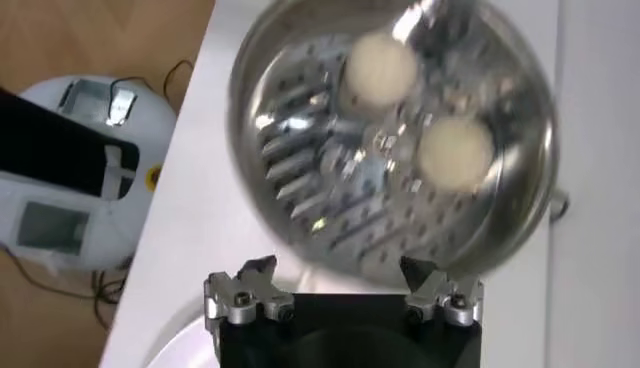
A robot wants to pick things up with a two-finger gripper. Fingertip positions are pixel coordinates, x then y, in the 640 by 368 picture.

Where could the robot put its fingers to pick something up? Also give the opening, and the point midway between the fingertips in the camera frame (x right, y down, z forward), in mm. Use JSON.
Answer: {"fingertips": [[341, 54], [414, 96]], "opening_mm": 90, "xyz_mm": [58, -119, 351]}

